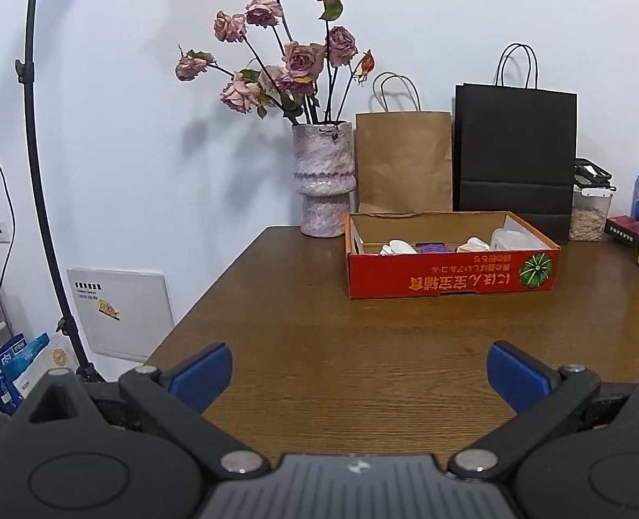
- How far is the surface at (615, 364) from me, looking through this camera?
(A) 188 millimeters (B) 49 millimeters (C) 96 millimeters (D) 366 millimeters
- (D)
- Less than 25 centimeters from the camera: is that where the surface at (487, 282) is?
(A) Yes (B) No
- (B)
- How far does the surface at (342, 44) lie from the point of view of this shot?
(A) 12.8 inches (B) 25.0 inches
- (B)
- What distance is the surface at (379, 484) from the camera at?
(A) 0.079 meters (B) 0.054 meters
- (B)
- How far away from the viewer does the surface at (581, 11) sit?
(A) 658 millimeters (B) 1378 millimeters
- (A)
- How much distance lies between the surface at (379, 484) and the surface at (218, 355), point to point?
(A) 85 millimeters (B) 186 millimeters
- (A)
